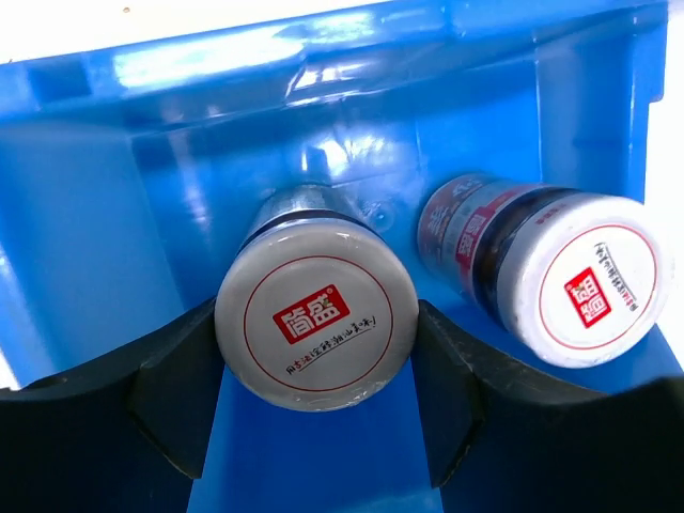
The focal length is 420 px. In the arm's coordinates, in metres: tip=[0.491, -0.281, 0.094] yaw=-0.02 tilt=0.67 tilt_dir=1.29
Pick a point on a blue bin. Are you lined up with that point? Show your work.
Blue bin: at (143, 152)
Going straight down, the gripper lands at: (318, 307)
Offset right in the picture: about -0.069 m
Offset up in the picture: about 0.055 m
Picture right, in the arm's axes = (cos(yaw), sin(yaw)) = (cos(-0.02), sin(-0.02)) = (1.000, -0.020)
Picture up, in the arm's axes = (-sin(yaw), cos(yaw)) = (0.020, 1.000)
Move = offset right * picture right + offset up * picture up = -0.069 * (1.000, -0.020) + 0.055 * (0.020, 1.000) = (-0.068, 0.056) m
Target = tip + move = (0.491, -0.281) + (-0.068, 0.056) = (0.423, -0.225) m
Length of the move = sqrt((-0.068)^2 + 0.056^2) = 0.088 m
Lined up (within 0.02 m)? 0.088 >= 0.02, so no
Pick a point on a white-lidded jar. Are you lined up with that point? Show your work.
White-lidded jar: at (569, 266)
Going straight down, the gripper lands at: (318, 307)
Offset right in the picture: about 0.078 m
Offset up in the picture: about 0.018 m
Picture right, in the arm's axes = (cos(yaw), sin(yaw)) = (cos(-0.02), sin(-0.02)) = (1.000, -0.020)
Picture up, in the arm's axes = (-sin(yaw), cos(yaw)) = (0.020, 1.000)
Move = offset right * picture right + offset up * picture up = 0.078 * (1.000, -0.020) + 0.018 * (0.020, 1.000) = (0.078, 0.016) m
Target = tip + move = (0.491, -0.281) + (0.078, 0.016) = (0.569, -0.265) m
Length of the move = sqrt(0.078^2 + 0.016^2) = 0.080 m
Lined up (within 0.02 m)? 0.080 >= 0.02, so no
